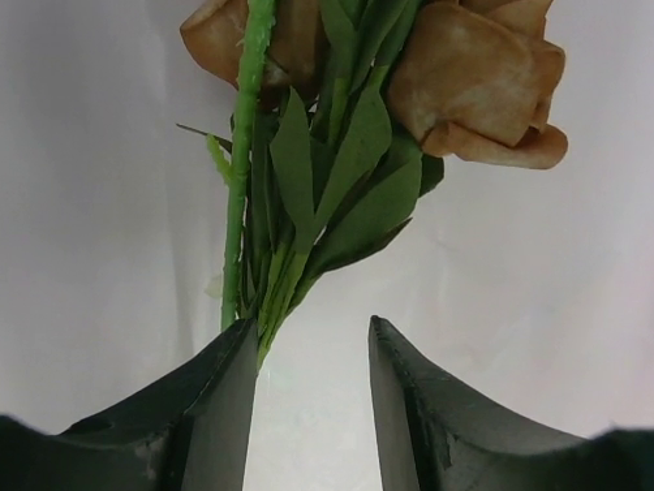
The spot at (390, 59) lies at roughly 4.3 in from the camera.
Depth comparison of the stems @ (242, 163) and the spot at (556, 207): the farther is the spot at (556, 207).
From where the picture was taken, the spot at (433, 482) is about 2.6 in away.
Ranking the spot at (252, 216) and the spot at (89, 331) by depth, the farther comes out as the spot at (89, 331).
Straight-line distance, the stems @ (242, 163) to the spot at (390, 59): 1.8 in.
